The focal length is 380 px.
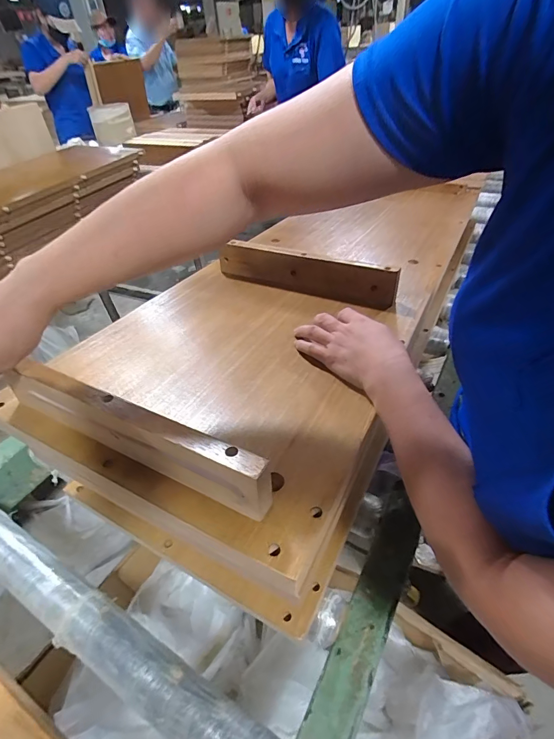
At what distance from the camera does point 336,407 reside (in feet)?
1.307

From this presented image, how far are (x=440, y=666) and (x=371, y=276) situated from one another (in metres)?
0.707

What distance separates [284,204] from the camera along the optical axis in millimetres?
307

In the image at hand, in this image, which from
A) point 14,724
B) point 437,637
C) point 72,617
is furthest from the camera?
point 437,637

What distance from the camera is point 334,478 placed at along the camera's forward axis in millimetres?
329

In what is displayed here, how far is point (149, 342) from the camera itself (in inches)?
20.03

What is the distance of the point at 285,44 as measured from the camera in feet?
5.191

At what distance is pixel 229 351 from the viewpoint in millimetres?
484

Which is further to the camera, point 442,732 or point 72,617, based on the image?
point 442,732

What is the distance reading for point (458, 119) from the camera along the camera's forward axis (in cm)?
21.6

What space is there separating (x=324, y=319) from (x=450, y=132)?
0.874ft

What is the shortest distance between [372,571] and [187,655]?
1.822 feet

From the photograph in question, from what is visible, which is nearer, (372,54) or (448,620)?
(372,54)

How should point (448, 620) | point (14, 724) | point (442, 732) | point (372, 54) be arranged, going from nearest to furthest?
point (372, 54) → point (14, 724) → point (442, 732) → point (448, 620)

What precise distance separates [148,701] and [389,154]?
56.2 cm

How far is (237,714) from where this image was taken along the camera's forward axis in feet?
1.293

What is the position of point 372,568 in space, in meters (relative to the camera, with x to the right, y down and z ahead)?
(0.124, 0.258, 0.487)

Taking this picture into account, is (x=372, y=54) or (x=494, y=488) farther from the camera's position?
(x=494, y=488)

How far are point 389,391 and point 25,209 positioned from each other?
1.182 meters

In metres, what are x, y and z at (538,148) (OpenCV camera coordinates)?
(0.139, -0.117, 0.200)

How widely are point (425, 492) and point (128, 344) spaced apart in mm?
400

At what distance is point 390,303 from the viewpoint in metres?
0.562

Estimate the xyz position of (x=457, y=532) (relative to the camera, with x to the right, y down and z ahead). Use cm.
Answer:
(13.7, 12.3, 28.5)
